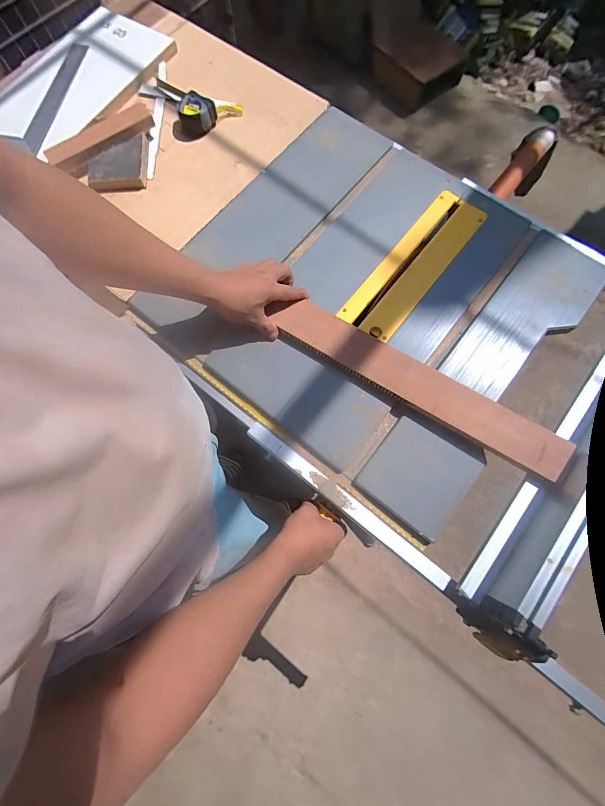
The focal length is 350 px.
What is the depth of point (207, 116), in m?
0.662
